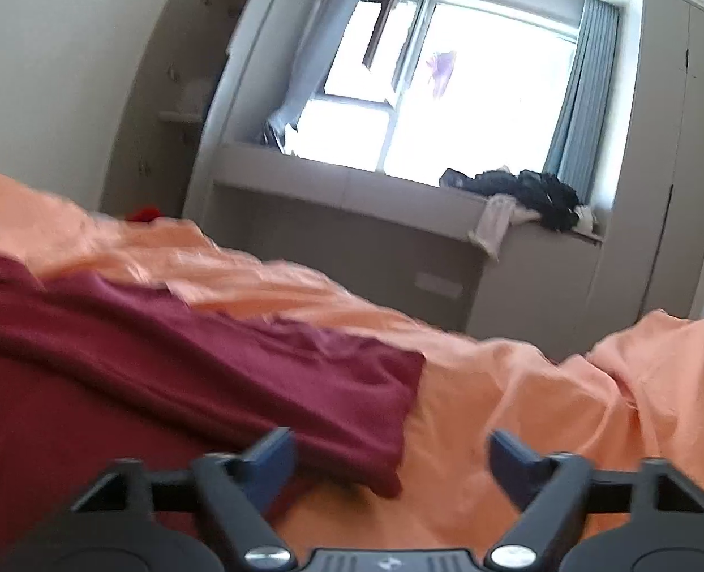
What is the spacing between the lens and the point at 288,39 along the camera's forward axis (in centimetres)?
215.0

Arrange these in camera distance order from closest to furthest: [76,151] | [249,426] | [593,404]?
[249,426] < [593,404] < [76,151]

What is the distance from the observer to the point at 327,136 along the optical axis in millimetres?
2525

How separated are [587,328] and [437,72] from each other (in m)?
1.87

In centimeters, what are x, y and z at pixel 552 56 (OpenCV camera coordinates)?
(124.1, -154.8, 221.6)

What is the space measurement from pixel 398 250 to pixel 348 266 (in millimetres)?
298

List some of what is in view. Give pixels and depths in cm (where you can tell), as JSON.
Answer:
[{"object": "orange bedsheet", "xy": [670, 406], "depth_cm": 32.8}, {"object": "window ledge", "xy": [342, 180]}, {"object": "tall cabinet", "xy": [670, 168], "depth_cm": 145.3}, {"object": "maroon garment", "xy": [172, 372], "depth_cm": 19.5}]

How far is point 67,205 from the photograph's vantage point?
0.91m

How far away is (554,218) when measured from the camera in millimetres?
1580

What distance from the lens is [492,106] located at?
7.755ft

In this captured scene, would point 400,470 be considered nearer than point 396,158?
Yes

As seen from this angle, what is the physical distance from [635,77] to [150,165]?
2.58 m

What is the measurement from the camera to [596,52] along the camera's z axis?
186.1 centimetres

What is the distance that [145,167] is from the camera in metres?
2.14

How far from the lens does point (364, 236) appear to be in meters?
2.34

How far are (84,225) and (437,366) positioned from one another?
939mm

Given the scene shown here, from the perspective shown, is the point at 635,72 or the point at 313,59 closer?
the point at 635,72

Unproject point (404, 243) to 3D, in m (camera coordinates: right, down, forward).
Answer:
(0.285, -0.238, 2.296)
